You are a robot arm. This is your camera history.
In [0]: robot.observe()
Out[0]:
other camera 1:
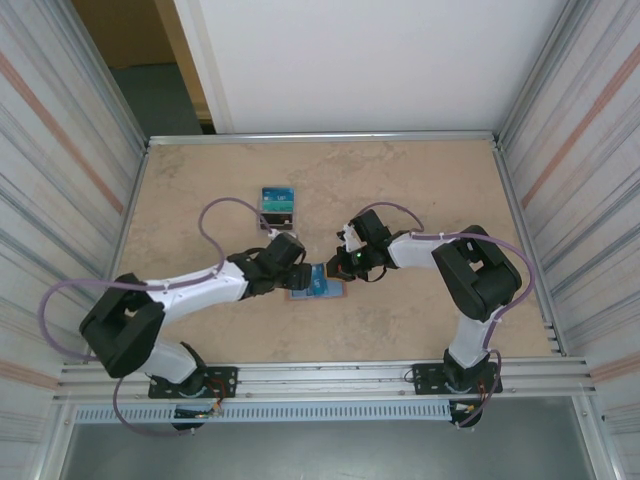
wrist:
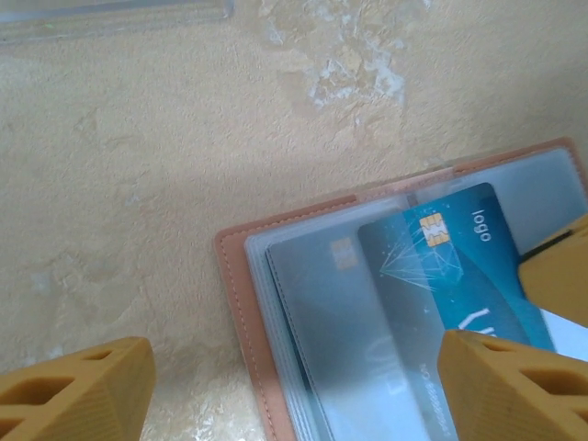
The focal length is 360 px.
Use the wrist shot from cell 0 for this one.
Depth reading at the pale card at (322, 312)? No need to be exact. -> Approximately 13 cm.
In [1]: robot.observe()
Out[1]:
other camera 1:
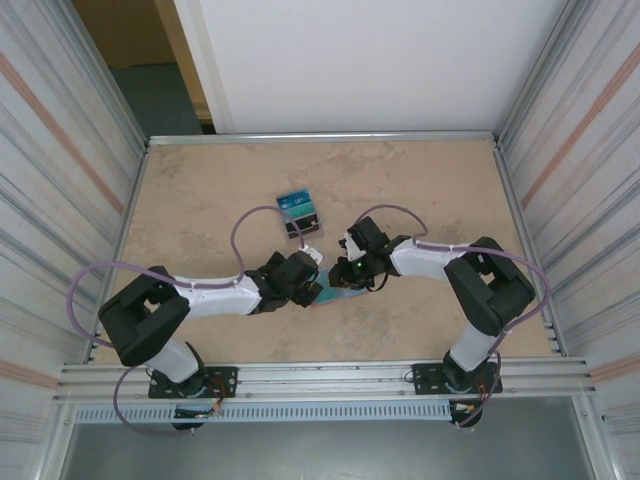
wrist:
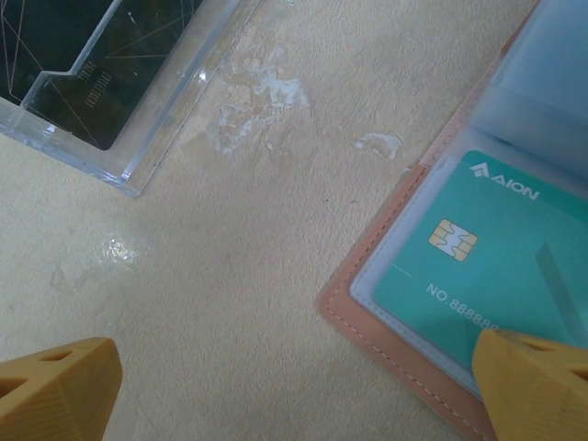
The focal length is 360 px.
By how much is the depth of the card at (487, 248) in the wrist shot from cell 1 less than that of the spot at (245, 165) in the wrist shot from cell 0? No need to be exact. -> 4 cm.
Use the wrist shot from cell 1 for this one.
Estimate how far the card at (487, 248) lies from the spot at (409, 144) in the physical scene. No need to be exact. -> Approximately 4 cm.
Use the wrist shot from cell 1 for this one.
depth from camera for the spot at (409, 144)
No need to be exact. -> Approximately 12 cm.
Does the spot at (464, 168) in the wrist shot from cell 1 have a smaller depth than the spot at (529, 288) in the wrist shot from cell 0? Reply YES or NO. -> YES.
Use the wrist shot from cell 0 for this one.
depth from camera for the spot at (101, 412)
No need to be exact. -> Approximately 7 cm.
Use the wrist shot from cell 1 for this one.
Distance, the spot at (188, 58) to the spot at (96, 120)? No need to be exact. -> Approximately 5 cm.
